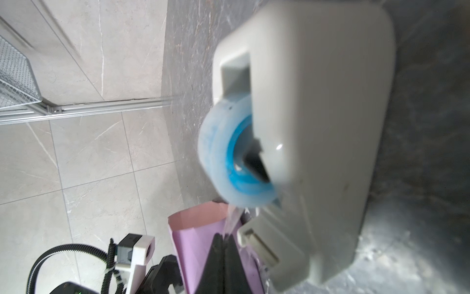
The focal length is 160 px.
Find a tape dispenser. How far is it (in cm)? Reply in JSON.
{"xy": [317, 128], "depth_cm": 5.2}
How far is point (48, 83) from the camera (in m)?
0.503
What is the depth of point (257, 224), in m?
0.102
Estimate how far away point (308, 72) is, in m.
0.047
